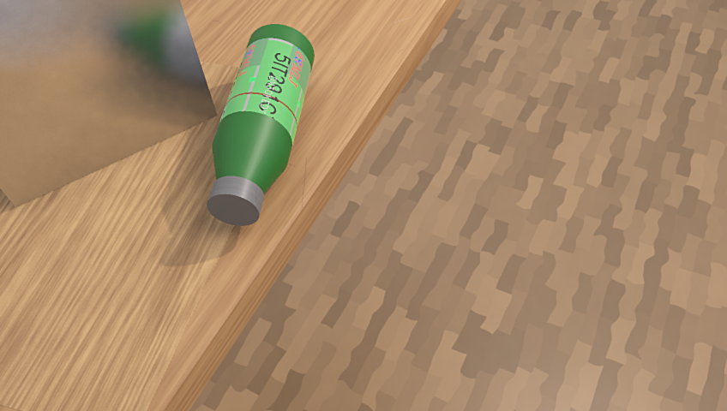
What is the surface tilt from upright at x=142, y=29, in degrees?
0
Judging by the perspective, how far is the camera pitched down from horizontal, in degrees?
53
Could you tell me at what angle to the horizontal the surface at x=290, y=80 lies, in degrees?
48
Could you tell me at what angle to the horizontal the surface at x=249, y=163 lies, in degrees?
32
